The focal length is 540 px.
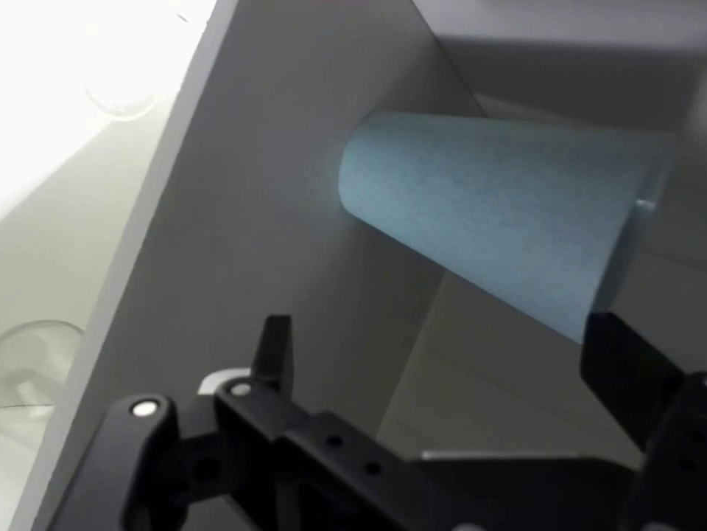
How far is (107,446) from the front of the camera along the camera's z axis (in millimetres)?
95

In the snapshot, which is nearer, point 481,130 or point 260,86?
point 260,86

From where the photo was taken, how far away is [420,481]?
7.8 centimetres

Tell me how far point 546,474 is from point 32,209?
41.5 cm

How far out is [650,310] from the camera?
0.38 m

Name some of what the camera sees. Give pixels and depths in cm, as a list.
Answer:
- tapered pale-blue tumbler [488,214]: 21.2 cm

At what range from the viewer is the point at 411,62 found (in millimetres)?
282

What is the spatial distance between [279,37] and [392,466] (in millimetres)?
168

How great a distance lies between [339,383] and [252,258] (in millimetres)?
145

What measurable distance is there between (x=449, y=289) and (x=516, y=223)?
0.23m

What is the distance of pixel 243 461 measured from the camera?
0.378 ft

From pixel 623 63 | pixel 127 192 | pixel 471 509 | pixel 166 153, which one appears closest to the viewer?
pixel 471 509

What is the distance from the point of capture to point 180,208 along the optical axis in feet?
0.63

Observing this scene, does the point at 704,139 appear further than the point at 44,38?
No

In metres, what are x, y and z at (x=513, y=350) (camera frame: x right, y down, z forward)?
(0.119, 0.064, 0.407)

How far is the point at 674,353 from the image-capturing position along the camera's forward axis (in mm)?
374

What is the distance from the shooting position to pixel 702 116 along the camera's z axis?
271 mm

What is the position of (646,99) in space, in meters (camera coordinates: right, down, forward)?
(0.147, -0.083, 0.276)
